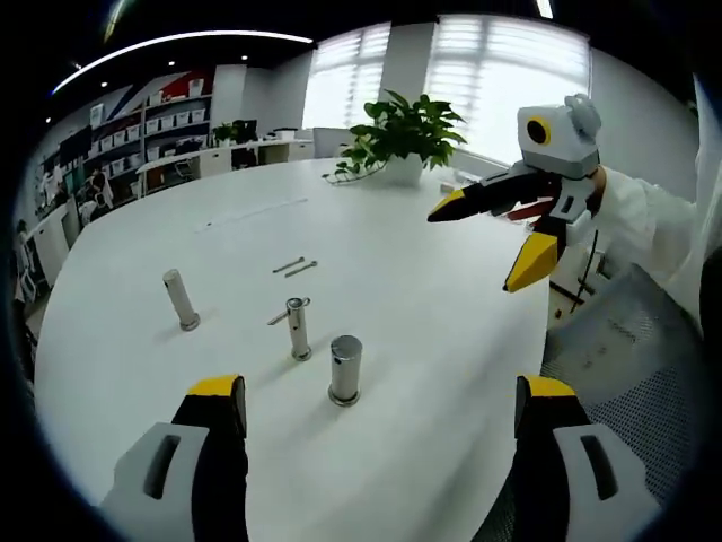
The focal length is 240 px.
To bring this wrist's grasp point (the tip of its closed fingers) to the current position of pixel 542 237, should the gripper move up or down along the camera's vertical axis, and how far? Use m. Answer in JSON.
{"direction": "up", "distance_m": 0.083}

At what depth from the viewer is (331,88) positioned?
2829mm

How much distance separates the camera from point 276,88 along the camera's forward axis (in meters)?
3.525

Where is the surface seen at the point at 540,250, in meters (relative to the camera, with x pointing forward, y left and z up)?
(0.123, -0.102, 0.016)

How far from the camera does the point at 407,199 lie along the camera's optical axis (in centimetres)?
68.1

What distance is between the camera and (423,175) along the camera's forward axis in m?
1.137

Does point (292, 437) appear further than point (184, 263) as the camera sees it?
No

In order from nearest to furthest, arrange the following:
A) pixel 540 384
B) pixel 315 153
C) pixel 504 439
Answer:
pixel 540 384
pixel 504 439
pixel 315 153

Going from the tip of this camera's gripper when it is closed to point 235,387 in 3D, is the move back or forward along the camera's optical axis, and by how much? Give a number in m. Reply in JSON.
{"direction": "back", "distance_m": 0.033}

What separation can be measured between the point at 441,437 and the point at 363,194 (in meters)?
0.619

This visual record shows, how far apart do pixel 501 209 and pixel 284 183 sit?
2.194ft

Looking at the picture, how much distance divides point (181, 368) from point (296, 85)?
4926 mm

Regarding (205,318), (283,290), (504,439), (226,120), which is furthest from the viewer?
(226,120)

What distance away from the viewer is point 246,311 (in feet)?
0.771

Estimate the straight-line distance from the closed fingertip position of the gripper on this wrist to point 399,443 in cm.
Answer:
7.6

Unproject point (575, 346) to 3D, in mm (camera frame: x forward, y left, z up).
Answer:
(205, -241, -85)

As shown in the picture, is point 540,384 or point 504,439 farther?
point 504,439

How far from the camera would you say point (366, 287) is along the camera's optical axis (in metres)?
0.301

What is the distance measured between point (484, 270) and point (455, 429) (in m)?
0.291

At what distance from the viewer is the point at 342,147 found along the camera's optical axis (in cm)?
149.6

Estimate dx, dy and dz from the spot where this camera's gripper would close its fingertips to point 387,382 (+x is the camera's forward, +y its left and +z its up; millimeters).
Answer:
(78, -6, -34)

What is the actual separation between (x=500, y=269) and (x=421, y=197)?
1.375ft

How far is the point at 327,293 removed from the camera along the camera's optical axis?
28.1cm

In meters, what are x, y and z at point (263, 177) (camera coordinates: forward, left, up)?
(0.738, 0.406, 0.351)

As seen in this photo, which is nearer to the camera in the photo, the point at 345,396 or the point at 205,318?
the point at 345,396

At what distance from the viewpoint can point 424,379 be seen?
0.199m

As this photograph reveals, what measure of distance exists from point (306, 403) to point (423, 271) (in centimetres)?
25.1
